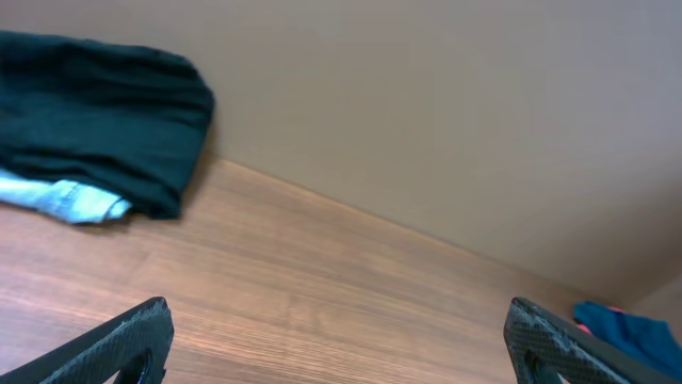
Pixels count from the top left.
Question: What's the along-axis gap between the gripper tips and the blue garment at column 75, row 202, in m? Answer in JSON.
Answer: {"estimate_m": 0.239}

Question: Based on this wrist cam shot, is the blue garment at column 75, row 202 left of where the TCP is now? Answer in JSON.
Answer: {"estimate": true}

